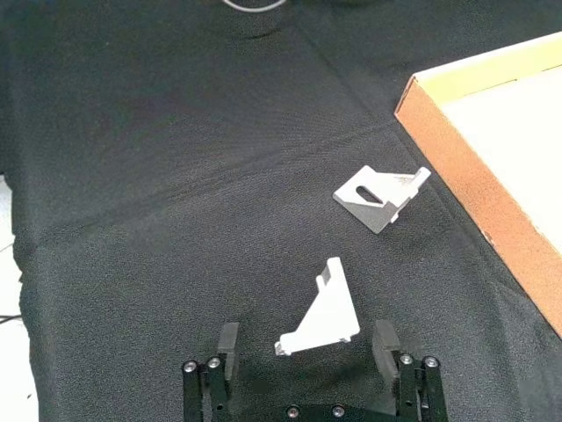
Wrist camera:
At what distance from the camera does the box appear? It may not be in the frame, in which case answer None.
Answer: 23.6cm or so.
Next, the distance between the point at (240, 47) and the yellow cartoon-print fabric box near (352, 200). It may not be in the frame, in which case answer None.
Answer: None
